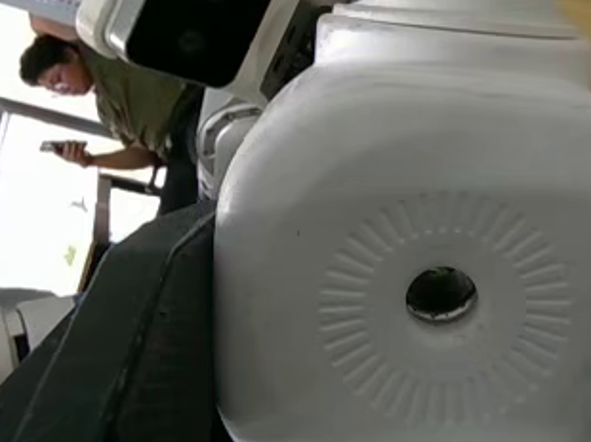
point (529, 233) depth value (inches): 3.2
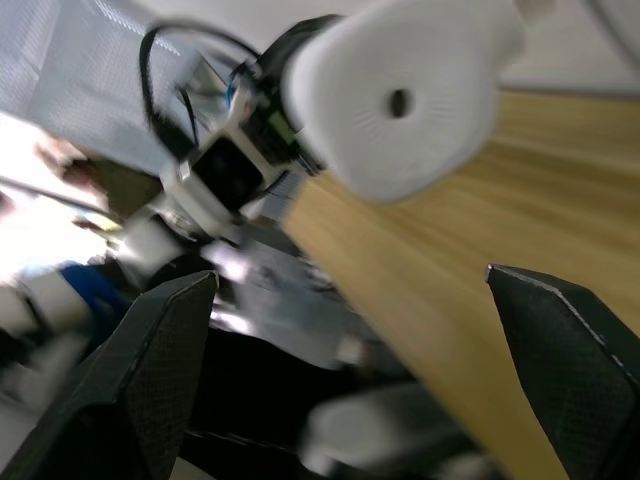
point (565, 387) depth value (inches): 2.7
